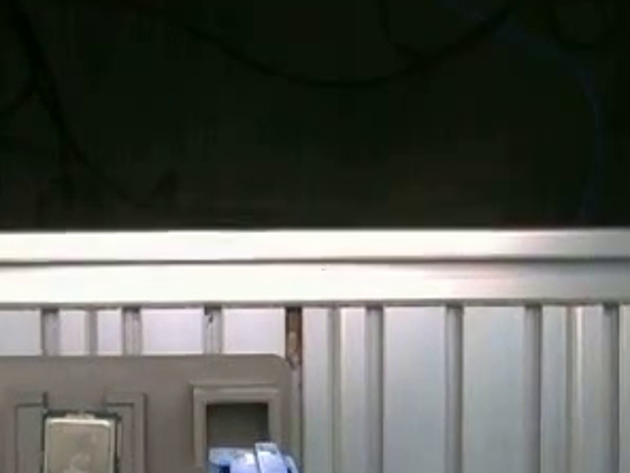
In the actual world, pixel [433, 403] is how far from pixel [560, 84] in m?
1.00 m
In the actual world, pixel [579, 169] is how far from the processor chip located at [79, 448] in m?
1.09 m
In the actual world, pixel [239, 194] is how far from pixel [94, 222] in m?
0.21 m
In the actual world, pixel [394, 143] is how far from pixel [226, 88] in m?
0.26 m
How far is the processor chip located at [79, 448] from where the picture was taken in m?
0.37 m
